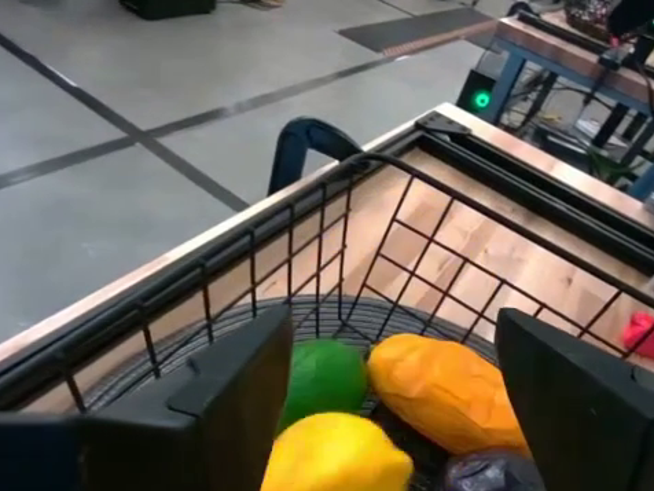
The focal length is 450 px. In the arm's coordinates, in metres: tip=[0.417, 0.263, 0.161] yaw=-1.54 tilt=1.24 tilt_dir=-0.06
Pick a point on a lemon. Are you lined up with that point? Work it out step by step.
Lemon: at (331, 455)
Spot straight below the gripper: below the image
Gap right in the image ≈ 0.003 m
Gap up in the image ≈ 0.018 m
Image right, in the arm's axes = (cos(yaw), sin(yaw)) = (cos(-1.54), sin(-1.54)) = (0.031, -1.000)
Image up, in the arm's axes = (-sin(yaw), cos(yaw)) = (1.000, 0.031)
Move = gap right × image right + gap up × image up = 0.003 × (0.031, -1.000) + 0.018 × (1.000, 0.031) = (0.018, -0.002) m
Goal = tip + move = (0.417, 0.263) + (0.018, -0.002) = (0.435, 0.261) m
Distance to move = √(0.018² + (-0.002)²) = 0.018 m
Lined up (within 0.02 m)? 0.018 < 0.02, so yes
